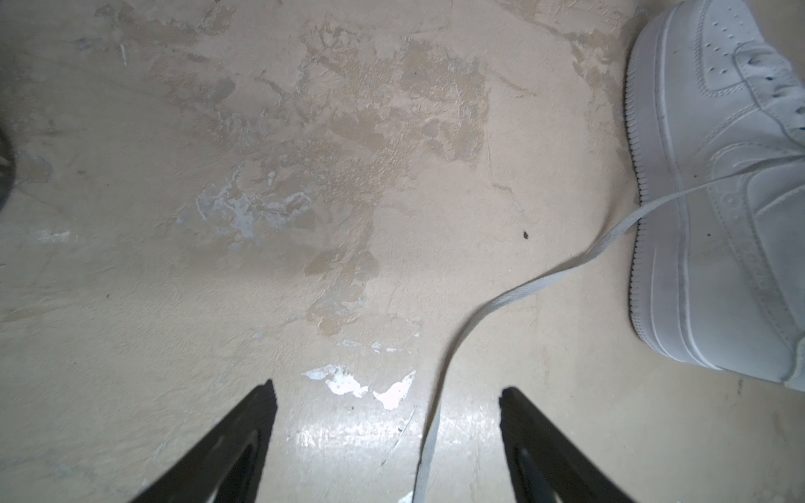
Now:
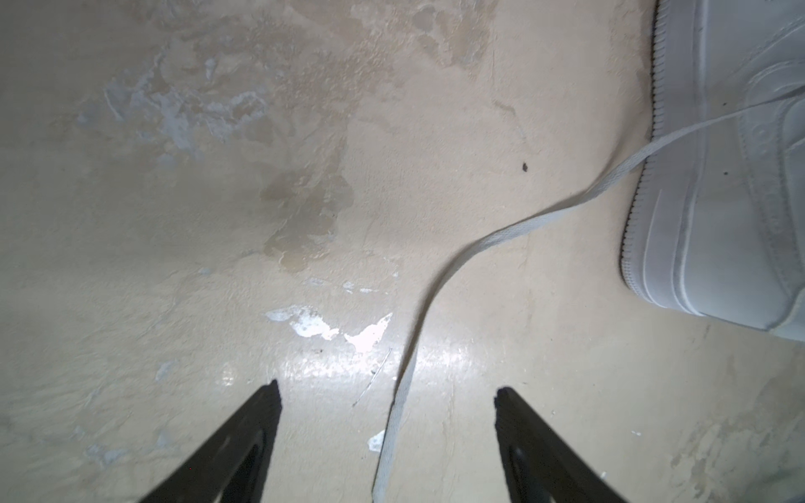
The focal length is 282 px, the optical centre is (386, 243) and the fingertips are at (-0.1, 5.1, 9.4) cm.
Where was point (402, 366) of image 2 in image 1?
[427, 424]
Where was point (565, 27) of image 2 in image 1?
[547, 122]
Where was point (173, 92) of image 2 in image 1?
[244, 196]
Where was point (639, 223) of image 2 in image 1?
[641, 279]
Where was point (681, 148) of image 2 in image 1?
[667, 212]
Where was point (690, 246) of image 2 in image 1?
[690, 301]
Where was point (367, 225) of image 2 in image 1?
[391, 292]
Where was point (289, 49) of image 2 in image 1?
[329, 159]
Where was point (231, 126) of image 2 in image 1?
[284, 219]
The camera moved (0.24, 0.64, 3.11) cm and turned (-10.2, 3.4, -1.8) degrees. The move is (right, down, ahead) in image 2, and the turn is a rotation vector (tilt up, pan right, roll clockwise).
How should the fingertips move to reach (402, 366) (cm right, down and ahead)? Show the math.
Same point in image 1: (427, 424)
Lens distortion: small
Without the rotation = (427, 424) rotated by (10.2, -3.4, 1.8) degrees = (403, 360)
Parallax in y = 360 − 366 = -6 px, too small to triangulate
Estimated depth ≈ 18.5 cm
Right of the camera ≈ 1.1 cm
Down from the camera ≈ 7.6 cm
From the fingertips = (right, down, depth) − fingertips = (1.1, 7.6, 18.5) − (-0.1, 5.1, 9.4) = (1.2, 2.5, 9.1) cm
Between the fingers? no
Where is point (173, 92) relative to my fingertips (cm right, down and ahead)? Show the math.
Same point in image 1: (244, 196)
Lens distortion: small
Without the rotation = (244, 196) rotated by (10.2, -3.4, 1.8) degrees = (217, 134)
Parallax in x = 217 − 173 = 44 px
Pixels from centre = 217 − 386 = -169 px
Depth = (focal length × move right − pixels from centre × move ahead) / parallax = (282 × 0.24 − (-169) × 3.11) / 44 = (67.68 − (-525.59)) / 44 = 593.27 / 44 = 13.5 cm
Right of the camera ≈ -10.2 cm
Down from the camera ≈ -6.8 cm
From the fingertips = (right, down, depth) − fingertips = (-10.2, -6.8, 13.5) − (-0.1, 5.1, 9.4) = (-10.1, -11.9, 4.1) cm
Between the fingers? no
